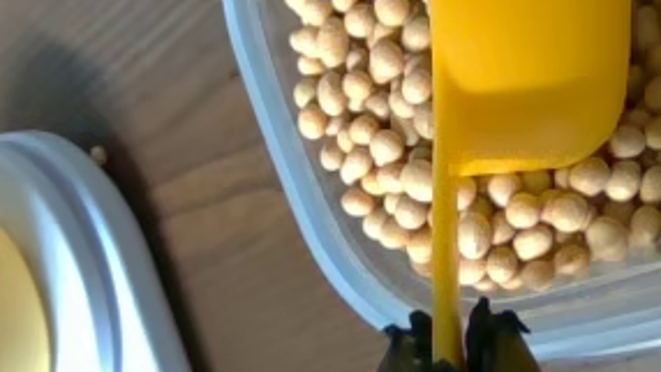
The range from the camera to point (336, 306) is 25.8 cm.
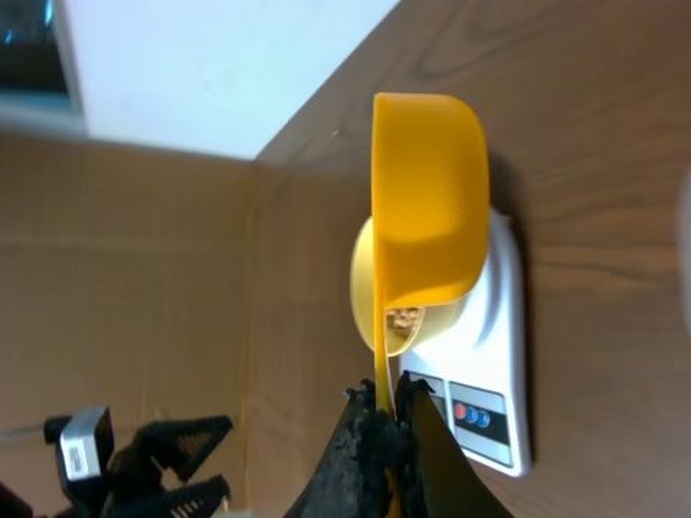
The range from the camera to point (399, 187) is 10.8 cm.
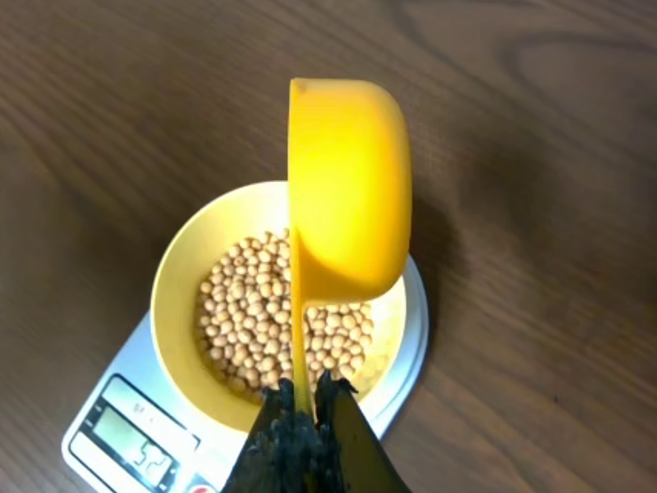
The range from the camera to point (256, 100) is 35.4 cm.
